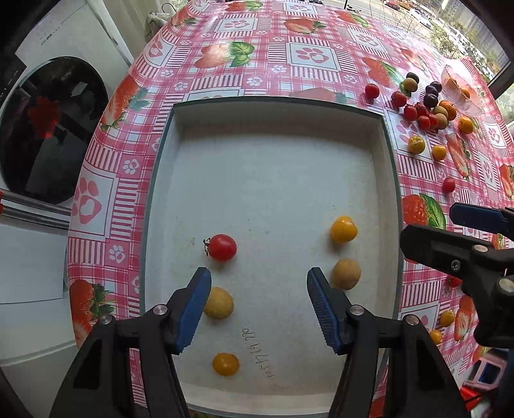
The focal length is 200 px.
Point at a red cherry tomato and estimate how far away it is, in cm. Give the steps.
Pixel: (222, 247)
Endpoints: (206, 254), (235, 242)
Apparent span = √((235 - 206)² + (254 - 242)²) = 31 px
Actual span ≈ 2.5 cm
Distance from the camera = focal length × actual span / apparent span = 200 × 2.5 / 31 = 16.1 cm
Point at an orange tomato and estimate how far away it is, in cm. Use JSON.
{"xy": [343, 229], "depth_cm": 14.7}
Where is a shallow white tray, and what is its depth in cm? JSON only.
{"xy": [276, 180], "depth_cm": 17.4}
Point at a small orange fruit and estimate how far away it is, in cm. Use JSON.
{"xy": [225, 364], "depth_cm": 13.2}
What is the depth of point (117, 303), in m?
0.156
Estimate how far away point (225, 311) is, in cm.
13.8
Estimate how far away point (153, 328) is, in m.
0.061
